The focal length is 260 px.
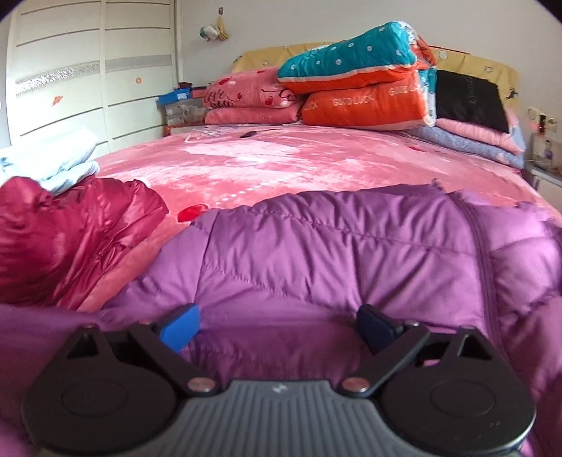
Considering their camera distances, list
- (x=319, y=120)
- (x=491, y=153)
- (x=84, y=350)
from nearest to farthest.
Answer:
(x=84, y=350) → (x=491, y=153) → (x=319, y=120)

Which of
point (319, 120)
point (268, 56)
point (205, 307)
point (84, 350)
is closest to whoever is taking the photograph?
point (84, 350)

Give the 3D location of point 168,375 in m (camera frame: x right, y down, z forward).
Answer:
(-0.031, 0.037, 0.064)

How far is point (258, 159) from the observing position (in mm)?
527

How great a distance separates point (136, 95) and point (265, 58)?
107.8cm

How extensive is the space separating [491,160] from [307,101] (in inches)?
33.09

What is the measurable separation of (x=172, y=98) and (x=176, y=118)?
0.604 ft

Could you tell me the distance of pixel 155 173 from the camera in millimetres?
472

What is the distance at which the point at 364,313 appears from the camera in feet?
0.40

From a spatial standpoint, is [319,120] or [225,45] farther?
[225,45]

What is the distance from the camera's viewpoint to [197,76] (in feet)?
5.91

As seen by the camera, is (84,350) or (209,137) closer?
(84,350)

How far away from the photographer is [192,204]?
1.048 ft

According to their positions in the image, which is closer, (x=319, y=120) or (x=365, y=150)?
(x=365, y=150)

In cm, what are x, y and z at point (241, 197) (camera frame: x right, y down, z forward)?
(-4.8, -6.5, 33.7)

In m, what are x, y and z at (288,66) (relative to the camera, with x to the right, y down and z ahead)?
(0.044, -0.811, 0.979)

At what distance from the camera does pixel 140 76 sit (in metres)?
1.58

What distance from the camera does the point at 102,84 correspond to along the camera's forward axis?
135.0cm

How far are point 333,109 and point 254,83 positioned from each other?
473mm

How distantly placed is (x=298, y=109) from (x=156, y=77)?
4.938 ft

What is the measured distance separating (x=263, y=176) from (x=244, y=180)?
3.4 centimetres

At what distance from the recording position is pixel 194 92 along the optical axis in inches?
70.08

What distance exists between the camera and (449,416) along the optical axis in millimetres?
43
